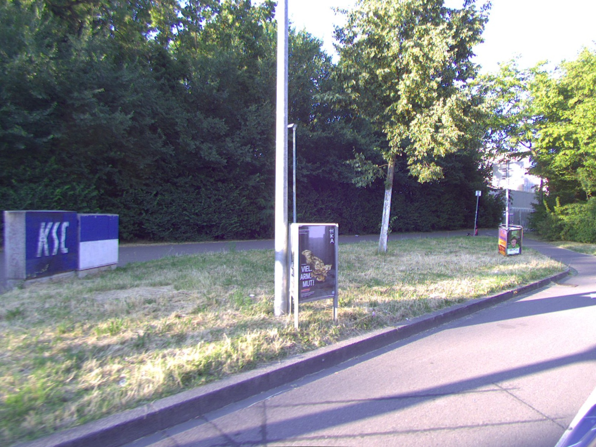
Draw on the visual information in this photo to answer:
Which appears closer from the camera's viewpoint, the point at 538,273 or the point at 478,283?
the point at 478,283

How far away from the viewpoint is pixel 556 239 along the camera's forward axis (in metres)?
20.8

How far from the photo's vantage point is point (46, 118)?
41.7 feet

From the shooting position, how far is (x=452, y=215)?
30.9m

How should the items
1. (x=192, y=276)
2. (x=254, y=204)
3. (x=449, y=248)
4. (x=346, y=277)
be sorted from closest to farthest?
1. (x=192, y=276)
2. (x=346, y=277)
3. (x=449, y=248)
4. (x=254, y=204)

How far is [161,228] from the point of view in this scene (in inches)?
628

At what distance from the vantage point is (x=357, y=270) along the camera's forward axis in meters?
8.38

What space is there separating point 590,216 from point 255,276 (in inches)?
806

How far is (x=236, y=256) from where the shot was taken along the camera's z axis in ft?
33.0

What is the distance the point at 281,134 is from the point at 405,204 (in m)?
22.8

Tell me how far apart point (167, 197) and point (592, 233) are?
823 inches

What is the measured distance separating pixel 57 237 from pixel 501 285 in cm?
846

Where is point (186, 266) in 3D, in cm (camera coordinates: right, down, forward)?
(-246, 92, 825)

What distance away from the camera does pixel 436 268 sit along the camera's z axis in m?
9.09

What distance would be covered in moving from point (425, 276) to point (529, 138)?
1925 centimetres

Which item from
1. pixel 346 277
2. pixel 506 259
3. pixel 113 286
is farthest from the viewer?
pixel 506 259

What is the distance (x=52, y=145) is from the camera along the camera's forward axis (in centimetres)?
1459

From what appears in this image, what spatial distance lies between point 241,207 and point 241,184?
3.49 feet

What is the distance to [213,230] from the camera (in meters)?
17.2

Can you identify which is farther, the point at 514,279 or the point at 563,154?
the point at 563,154

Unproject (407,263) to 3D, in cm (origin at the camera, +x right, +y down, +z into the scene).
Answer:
(294, 103, 985)

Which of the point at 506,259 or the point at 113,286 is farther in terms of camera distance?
the point at 506,259

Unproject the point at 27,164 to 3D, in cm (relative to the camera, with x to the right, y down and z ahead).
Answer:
(-908, -193, 1271)
